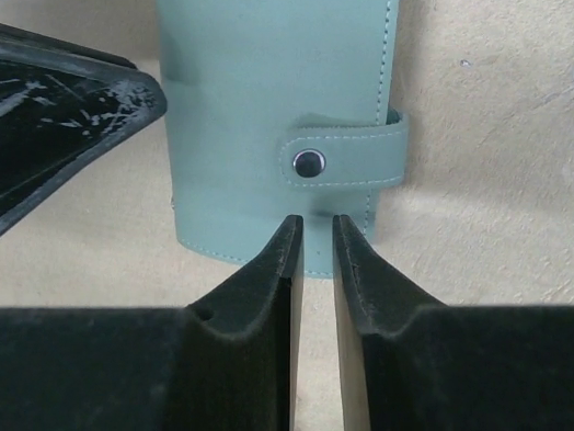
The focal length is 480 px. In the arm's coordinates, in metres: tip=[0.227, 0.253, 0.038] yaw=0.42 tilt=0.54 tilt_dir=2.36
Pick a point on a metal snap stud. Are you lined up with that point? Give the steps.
Metal snap stud: at (308, 159)
Where the gripper would land: (323, 209)
Gap right in the image: about -0.005 m
Gap up in the image: about 0.019 m
Image right, in the arm's axes = (cos(yaw), sin(yaw)) = (cos(0.42), sin(0.42)) = (0.913, 0.408)
Image up, in the arm's axes = (-sin(yaw), cos(yaw)) = (-0.408, 0.913)
Move = gap right * image right + gap up * image up = -0.005 * (0.913, 0.408) + 0.019 * (-0.408, 0.913) = (-0.012, 0.015) m
Target = tip + move = (0.227, 0.253) + (-0.012, 0.015) = (0.215, 0.268) m
Length of the move = sqrt((-0.012)^2 + 0.015^2) = 0.019 m
Lined up (within 0.02 m)? 0.019 < 0.02, so yes
